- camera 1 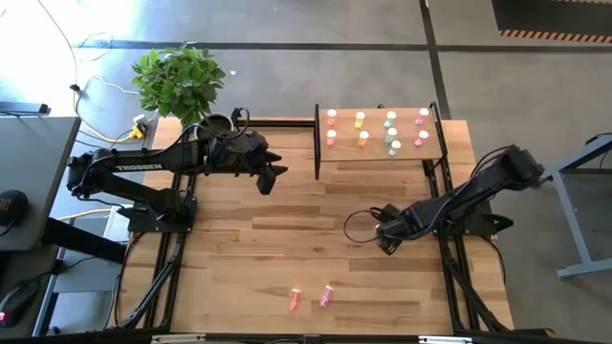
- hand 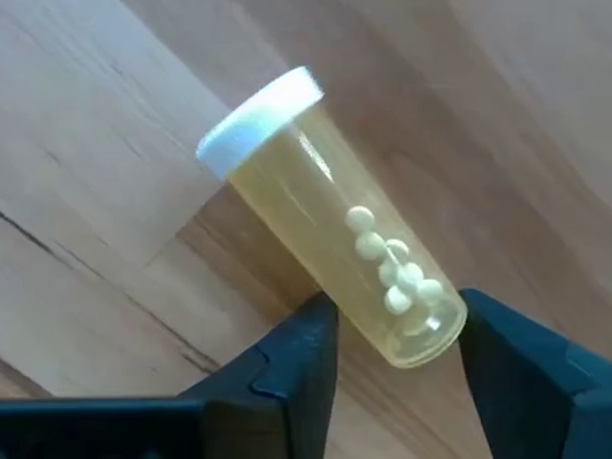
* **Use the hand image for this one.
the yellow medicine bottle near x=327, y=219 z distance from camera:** 8.9 centimetres
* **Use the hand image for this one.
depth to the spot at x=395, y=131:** 10.2 centimetres
